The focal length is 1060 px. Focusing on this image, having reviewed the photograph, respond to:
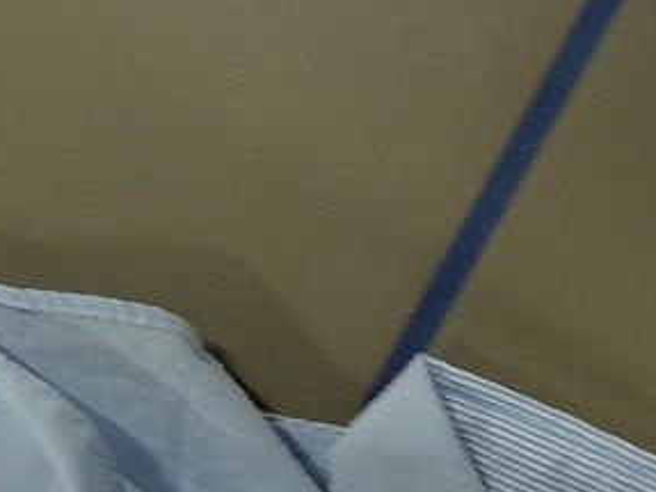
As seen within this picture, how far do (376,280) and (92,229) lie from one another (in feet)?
0.335

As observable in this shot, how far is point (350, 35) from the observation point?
0.337 meters

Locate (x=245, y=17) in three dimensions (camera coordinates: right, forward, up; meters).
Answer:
(-0.026, 0.349, 0.073)

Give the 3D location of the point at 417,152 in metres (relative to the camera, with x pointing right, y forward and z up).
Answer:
(0.027, 0.326, 0.028)

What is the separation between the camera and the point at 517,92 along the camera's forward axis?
1.039 ft

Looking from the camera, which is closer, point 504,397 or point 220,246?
point 504,397

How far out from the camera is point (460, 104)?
322 millimetres

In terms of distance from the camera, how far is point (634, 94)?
30.7 centimetres

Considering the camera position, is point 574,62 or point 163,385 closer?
point 574,62

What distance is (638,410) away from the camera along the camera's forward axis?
0.301 meters

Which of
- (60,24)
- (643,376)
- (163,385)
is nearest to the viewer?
(643,376)

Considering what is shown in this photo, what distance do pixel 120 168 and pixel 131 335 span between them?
0.057m

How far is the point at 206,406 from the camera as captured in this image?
1.109ft

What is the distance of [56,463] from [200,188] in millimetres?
106

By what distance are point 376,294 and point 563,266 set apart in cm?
5.8

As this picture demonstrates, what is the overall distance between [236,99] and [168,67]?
2.7cm

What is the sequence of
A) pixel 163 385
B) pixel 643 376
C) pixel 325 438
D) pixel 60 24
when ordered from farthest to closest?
pixel 60 24
pixel 163 385
pixel 325 438
pixel 643 376

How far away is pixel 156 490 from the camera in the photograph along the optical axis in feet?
1.130

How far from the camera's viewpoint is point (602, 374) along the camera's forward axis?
305 mm

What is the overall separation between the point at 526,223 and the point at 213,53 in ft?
0.384

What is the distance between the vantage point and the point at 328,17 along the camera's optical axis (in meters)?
0.340

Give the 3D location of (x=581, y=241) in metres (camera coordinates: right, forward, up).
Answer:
(0.075, 0.309, 0.001)

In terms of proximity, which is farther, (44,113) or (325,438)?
(44,113)
